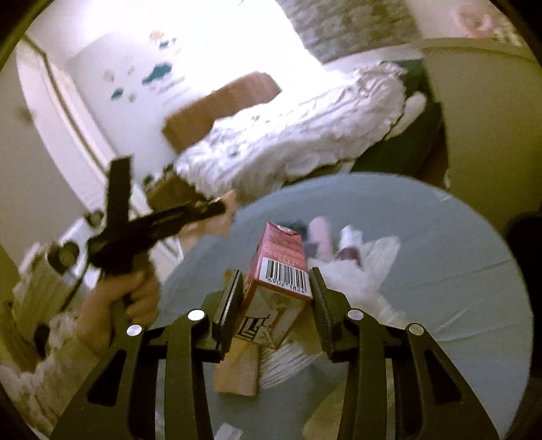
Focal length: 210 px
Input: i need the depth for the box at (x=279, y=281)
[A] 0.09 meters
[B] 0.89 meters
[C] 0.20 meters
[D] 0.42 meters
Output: A
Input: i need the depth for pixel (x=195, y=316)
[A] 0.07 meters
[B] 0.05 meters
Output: A
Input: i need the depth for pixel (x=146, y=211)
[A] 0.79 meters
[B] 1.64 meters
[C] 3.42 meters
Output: B
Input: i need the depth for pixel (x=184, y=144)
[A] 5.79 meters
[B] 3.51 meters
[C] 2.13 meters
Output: C
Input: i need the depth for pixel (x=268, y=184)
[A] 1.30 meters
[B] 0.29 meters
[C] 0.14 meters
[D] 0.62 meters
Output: D
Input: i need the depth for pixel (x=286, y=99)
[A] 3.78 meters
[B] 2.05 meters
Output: B
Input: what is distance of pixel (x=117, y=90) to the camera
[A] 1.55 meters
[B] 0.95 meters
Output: A
